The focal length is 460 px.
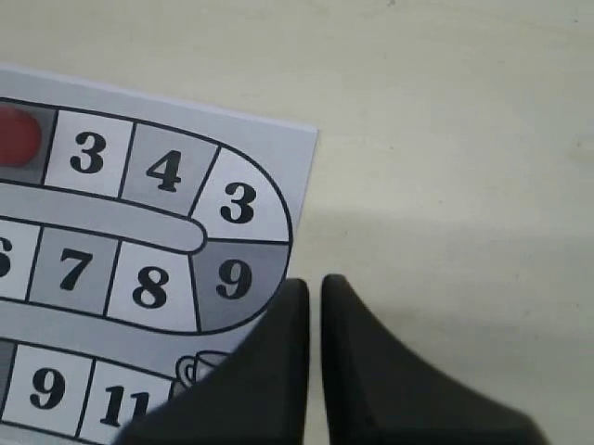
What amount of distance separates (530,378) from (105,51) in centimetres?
28.8

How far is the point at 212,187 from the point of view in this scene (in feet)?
0.826

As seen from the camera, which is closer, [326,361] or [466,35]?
[326,361]

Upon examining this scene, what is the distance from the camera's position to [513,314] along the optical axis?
23.9cm

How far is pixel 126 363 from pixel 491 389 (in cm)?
19.5

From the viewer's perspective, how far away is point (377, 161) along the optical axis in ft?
0.803

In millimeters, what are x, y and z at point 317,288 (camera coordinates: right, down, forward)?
(12, 46, 247)

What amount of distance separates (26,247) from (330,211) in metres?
0.172

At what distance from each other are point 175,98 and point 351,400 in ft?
0.730

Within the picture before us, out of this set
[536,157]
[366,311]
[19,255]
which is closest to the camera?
[366,311]

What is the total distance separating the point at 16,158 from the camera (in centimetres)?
25.2

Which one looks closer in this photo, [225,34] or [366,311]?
[366,311]

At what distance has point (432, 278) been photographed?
0.795 ft

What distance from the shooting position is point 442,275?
9.52 inches

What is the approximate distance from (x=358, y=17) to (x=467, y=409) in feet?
0.748

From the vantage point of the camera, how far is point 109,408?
10.01 inches

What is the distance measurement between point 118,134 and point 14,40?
0.082 meters

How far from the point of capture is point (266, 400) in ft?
0.202

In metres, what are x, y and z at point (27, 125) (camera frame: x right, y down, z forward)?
(-0.145, -0.043, 0.250)

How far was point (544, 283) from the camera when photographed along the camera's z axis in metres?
0.238

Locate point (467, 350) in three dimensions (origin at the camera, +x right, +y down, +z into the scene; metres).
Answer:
(0.089, 0.077, 0.240)

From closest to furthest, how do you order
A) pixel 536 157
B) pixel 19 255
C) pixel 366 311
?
pixel 366 311 → pixel 536 157 → pixel 19 255

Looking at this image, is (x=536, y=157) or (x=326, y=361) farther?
(x=536, y=157)
